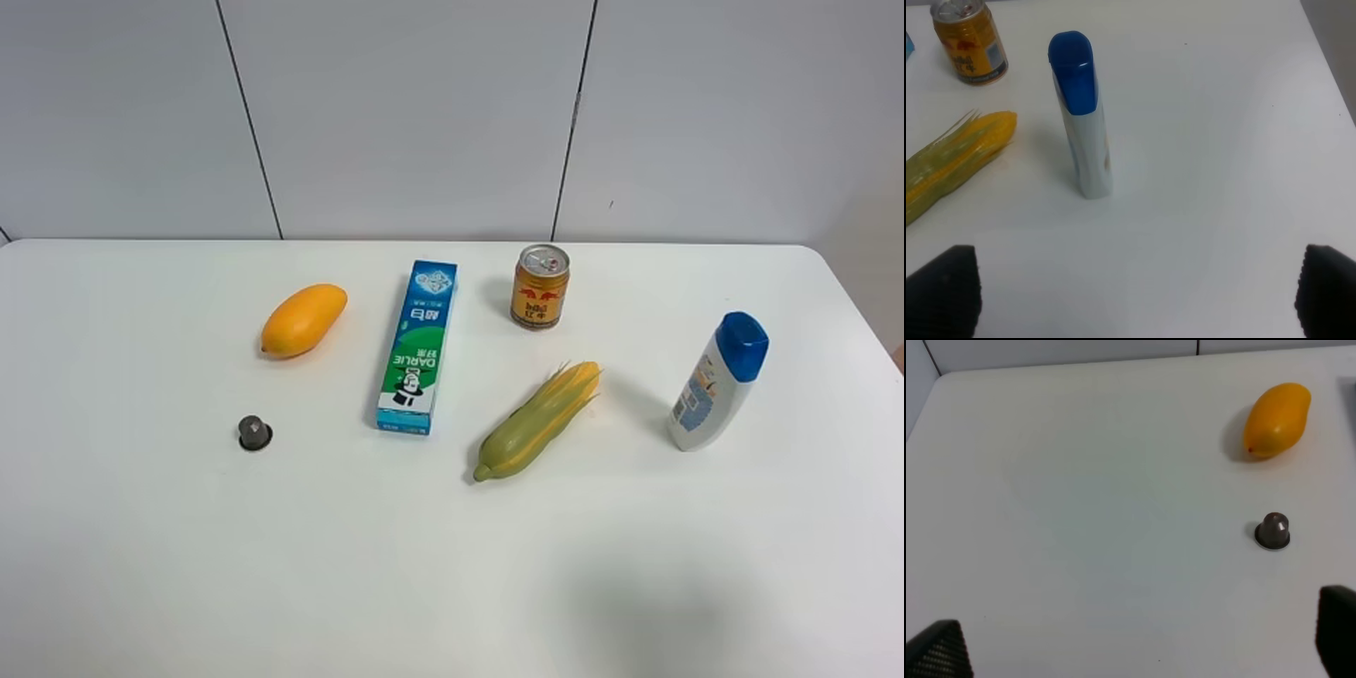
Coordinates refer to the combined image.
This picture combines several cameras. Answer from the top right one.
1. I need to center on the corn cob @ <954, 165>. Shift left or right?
Left
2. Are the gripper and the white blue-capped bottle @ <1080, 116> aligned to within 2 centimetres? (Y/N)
N
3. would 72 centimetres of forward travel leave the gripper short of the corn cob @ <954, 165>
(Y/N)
N
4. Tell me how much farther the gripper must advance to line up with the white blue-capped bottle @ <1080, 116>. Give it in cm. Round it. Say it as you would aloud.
Twenty-two centimetres
